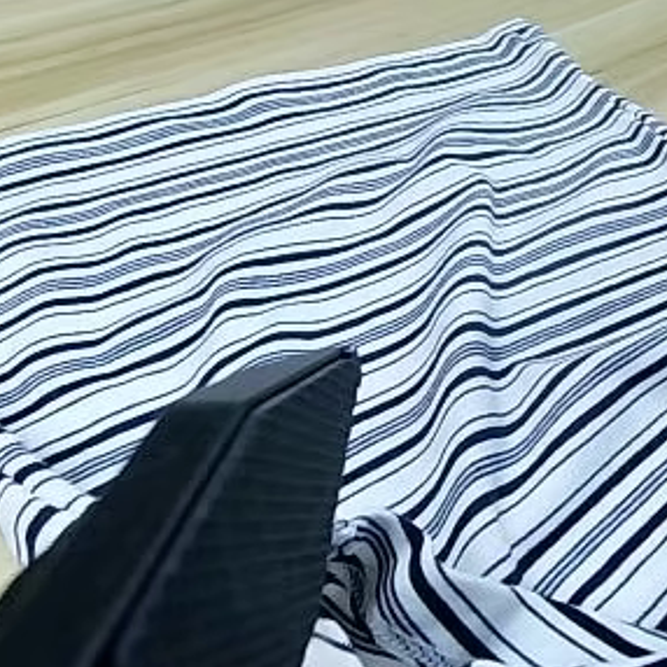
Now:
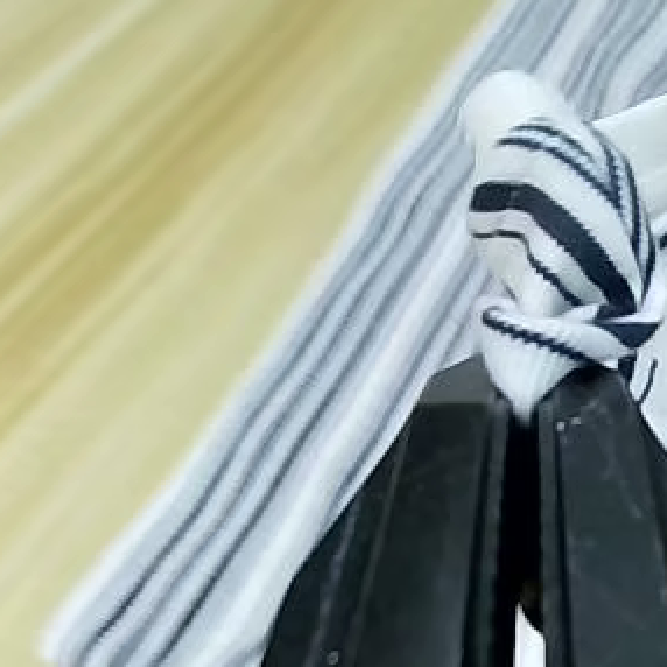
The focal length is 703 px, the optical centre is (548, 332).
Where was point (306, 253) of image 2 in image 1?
[145, 142]
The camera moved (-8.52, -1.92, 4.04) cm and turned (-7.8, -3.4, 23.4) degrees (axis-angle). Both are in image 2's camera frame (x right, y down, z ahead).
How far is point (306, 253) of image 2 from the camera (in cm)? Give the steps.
Match in image 1: (145, 142)
Lens distortion: small
With the camera's turn undone = (145, 142) rotated by (7.8, 3.4, -23.4) degrees = (126, 217)
Parallax in x = 126 - 306 = -180 px
Pixels from centre = 126 - 548 = -422 px
Depth = (focal length * move right - pixels from centre * move ahead) / parallax = (703 * (-8.52) - (-422) * 4.04) / (-180) = (-5989.56 - (-1704.88)) / (-180) = -4284.68 / (-180) = 23.8 cm
